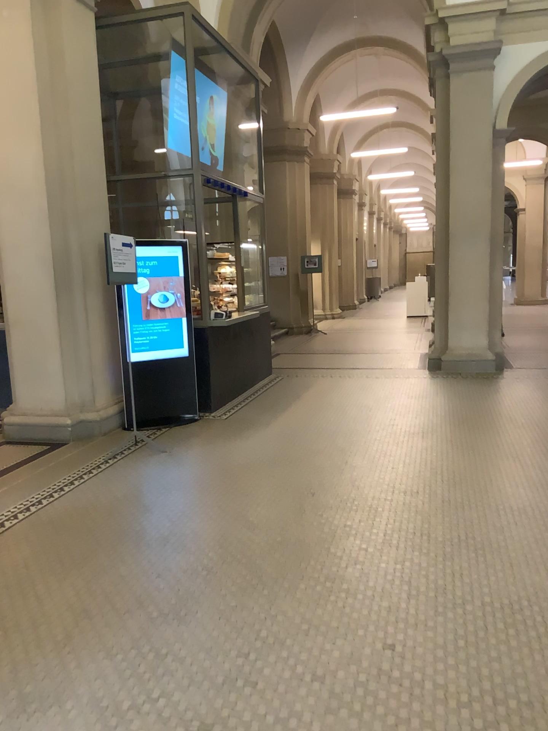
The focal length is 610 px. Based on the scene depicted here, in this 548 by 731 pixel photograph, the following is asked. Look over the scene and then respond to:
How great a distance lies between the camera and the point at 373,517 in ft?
11.9

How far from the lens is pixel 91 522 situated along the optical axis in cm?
367

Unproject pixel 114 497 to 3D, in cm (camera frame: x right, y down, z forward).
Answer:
(-108, 89, 407)

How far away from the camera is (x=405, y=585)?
9.28 feet

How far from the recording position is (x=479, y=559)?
304 centimetres

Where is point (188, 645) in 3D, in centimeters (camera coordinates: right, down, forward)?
(-35, 113, 243)

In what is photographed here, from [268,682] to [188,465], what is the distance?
8.45 ft

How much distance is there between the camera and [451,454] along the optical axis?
464 cm

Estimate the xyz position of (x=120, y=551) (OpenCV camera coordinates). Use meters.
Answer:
(-0.84, 1.01, 3.27)

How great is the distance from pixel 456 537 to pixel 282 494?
1.19m

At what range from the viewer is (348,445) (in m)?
4.98

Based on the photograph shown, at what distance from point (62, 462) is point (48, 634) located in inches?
96.2

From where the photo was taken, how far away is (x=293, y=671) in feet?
7.42

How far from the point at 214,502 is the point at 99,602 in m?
1.23

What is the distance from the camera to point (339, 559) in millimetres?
3111

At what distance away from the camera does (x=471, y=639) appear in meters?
2.40

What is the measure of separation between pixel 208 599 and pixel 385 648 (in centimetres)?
84
